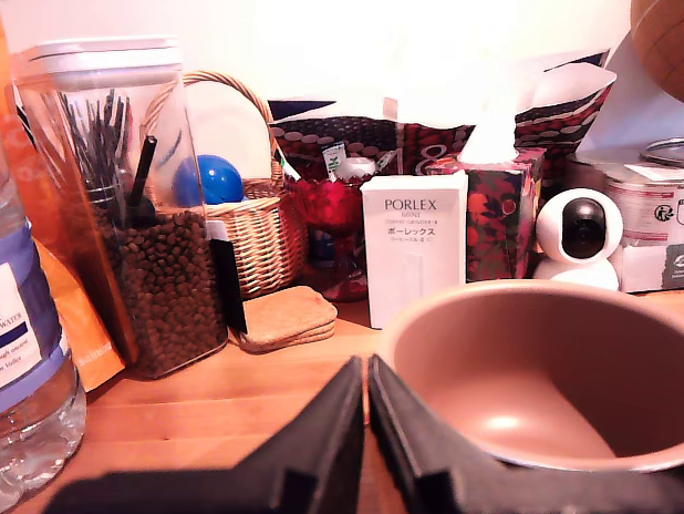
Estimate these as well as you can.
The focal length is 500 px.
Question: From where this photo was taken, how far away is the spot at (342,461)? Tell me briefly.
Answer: Depth: 9.3 cm.

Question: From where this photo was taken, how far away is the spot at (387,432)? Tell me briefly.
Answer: Depth: 9.4 cm.

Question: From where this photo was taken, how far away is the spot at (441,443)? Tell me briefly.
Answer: Depth: 8.6 cm.

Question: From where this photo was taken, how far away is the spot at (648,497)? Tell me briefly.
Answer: Depth: 5.2 cm.

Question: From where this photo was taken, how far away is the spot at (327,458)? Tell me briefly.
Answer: Depth: 8.3 cm.

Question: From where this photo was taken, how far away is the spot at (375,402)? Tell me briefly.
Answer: Depth: 10.6 cm.

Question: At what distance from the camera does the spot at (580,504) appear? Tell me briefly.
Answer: Its depth is about 5.2 cm.

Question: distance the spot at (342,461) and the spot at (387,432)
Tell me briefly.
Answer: The distance is about 1.0 cm.

